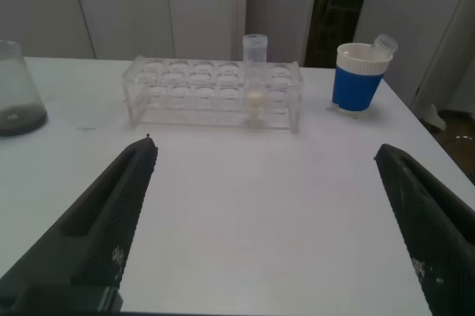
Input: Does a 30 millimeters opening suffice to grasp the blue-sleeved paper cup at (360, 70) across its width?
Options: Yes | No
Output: No
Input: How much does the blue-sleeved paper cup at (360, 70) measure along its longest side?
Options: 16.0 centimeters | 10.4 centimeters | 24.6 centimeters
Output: 10.4 centimeters
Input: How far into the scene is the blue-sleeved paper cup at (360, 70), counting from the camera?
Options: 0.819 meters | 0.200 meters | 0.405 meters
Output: 0.405 meters
